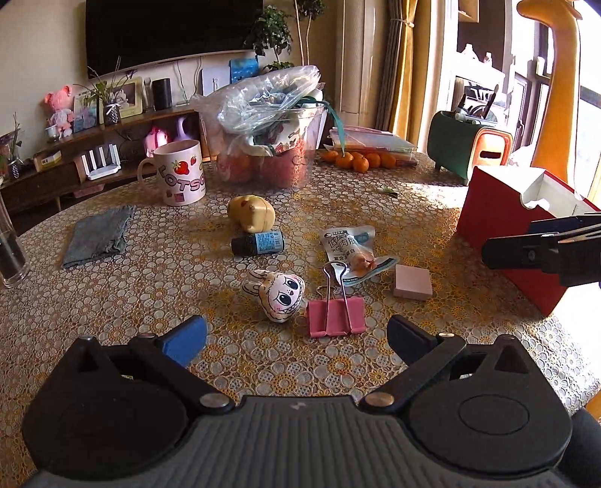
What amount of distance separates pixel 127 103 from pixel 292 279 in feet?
6.273

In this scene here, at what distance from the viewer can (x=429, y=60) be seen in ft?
4.160

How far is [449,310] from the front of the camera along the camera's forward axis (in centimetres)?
26.1

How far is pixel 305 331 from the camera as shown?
24.7 cm

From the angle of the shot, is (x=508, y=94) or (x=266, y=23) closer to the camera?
(x=266, y=23)

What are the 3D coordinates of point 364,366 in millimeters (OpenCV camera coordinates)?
(56, 97, 216)

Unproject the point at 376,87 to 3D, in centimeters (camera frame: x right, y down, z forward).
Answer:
(50.5, -103.3, 152.3)

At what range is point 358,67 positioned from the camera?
1453 millimetres

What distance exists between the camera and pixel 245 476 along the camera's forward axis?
3.7cm

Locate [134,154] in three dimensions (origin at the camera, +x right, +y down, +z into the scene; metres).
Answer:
(-1.089, -0.645, 1.585)

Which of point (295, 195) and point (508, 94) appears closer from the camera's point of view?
point (295, 195)

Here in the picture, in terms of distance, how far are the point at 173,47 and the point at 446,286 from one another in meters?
1.918

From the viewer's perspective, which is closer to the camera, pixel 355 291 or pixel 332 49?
pixel 355 291

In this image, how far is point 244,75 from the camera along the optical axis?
162.4 cm

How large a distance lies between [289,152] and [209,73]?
163.9cm

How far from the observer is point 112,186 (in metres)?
1.536

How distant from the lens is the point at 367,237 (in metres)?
0.338

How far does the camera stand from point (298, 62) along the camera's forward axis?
154.2 centimetres

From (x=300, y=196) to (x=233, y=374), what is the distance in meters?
0.318

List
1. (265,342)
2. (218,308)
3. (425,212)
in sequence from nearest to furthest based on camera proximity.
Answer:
(265,342), (218,308), (425,212)

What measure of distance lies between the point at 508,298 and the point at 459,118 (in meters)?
0.414

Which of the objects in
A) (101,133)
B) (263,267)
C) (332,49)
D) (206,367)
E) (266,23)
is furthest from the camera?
(332,49)

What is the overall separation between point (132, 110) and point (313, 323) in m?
1.923
